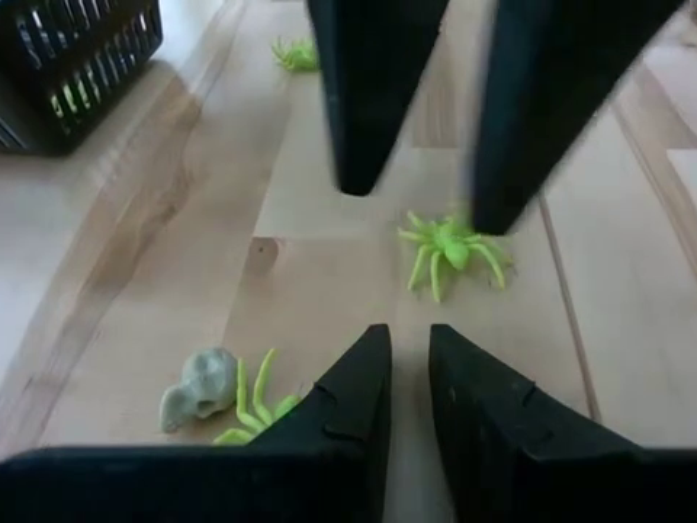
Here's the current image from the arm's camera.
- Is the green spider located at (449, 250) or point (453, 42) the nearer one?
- The green spider located at (449, 250).
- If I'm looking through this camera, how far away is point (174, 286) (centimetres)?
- 13.1 centimeters.
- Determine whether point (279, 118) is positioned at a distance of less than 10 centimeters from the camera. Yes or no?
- No.
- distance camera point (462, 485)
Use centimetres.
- 8.1 centimeters.
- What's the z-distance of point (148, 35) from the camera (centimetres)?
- 20.6 centimeters.
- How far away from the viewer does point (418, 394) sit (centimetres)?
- 10.5 centimeters.
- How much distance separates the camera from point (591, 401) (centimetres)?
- 10.1 centimeters.
